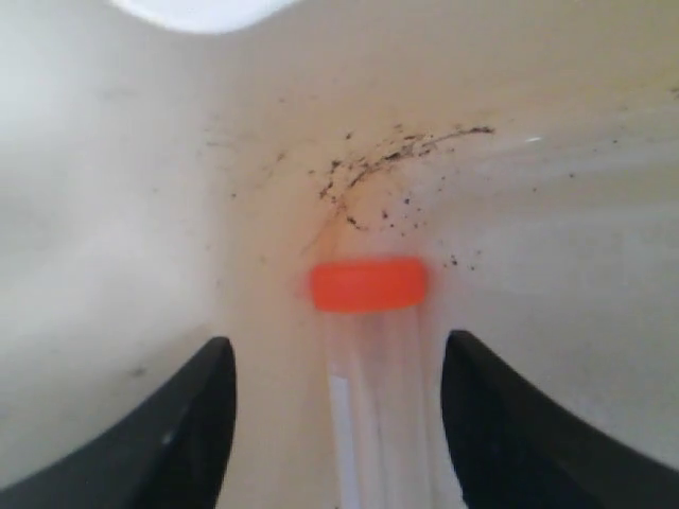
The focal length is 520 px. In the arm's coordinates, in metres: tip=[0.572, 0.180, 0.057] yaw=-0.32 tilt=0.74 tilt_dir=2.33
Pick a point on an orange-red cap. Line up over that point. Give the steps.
Orange-red cap: at (370, 286)
Going straight down, the gripper lands at: (432, 334)
Gap right in the picture: about -0.013 m
Gap up in the picture: about 0.015 m
Picture right, in the arm's axes = (cos(yaw), sin(yaw)) = (cos(-0.32), sin(-0.32)) = (0.949, -0.315)
Picture up, in the arm's axes = (-sin(yaw), cos(yaw)) = (0.315, 0.949)
Move = gap right * picture right + gap up * picture up = -0.013 * (0.949, -0.315) + 0.015 * (0.315, 0.949) = (-0.008, 0.018) m
Goal = tip + move = (0.572, 0.180) + (-0.008, 0.018) = (0.564, 0.198) m
Distance to move = sqrt((-0.008)^2 + 0.018^2) = 0.01970 m
Lined up before the move (within 0.02 m)? 0.01970 < 0.02, so yes
